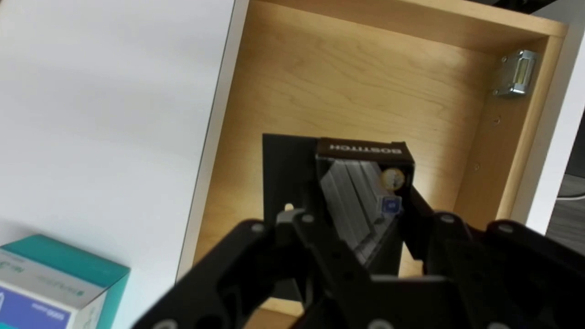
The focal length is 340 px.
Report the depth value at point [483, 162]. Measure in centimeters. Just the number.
35.4
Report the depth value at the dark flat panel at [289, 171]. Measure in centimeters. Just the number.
18.7
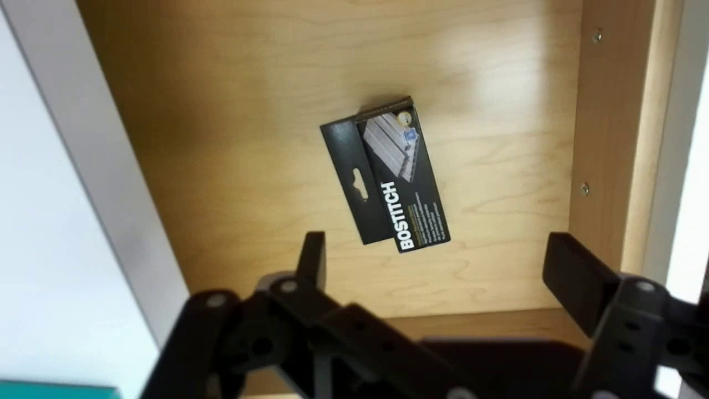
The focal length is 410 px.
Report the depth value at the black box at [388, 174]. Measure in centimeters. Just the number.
30.5
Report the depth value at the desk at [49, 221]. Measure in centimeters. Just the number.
18.4
